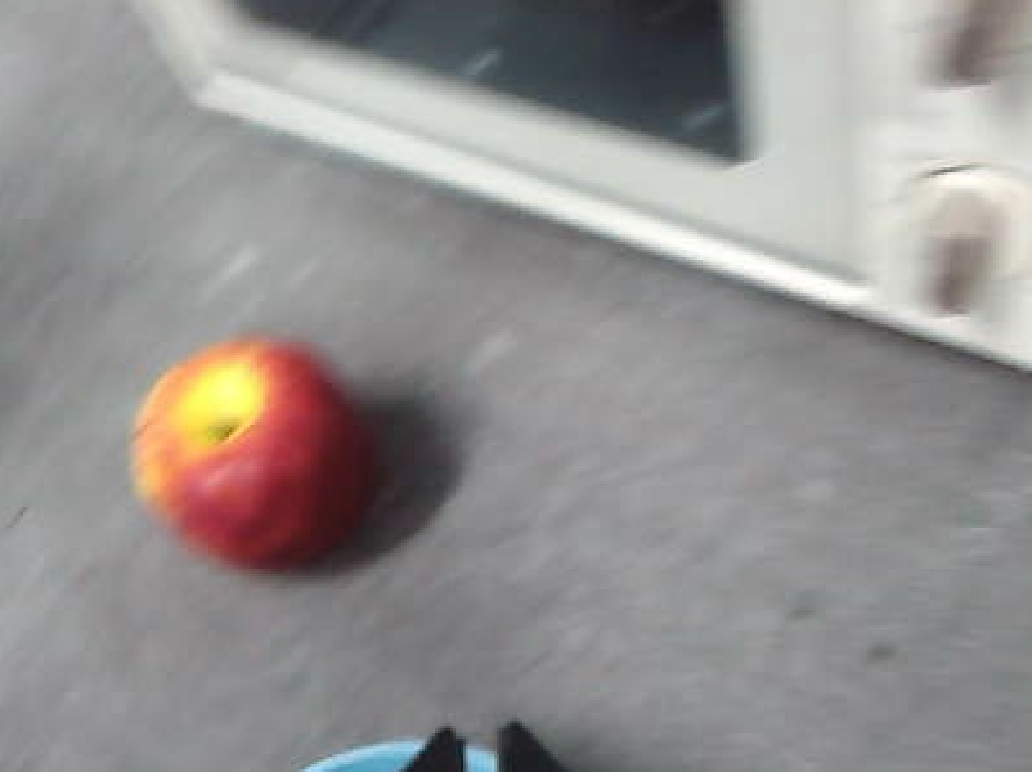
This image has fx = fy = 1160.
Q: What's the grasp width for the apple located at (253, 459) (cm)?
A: 6.9 centimeters
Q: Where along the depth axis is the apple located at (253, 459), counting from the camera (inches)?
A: 13.5 inches
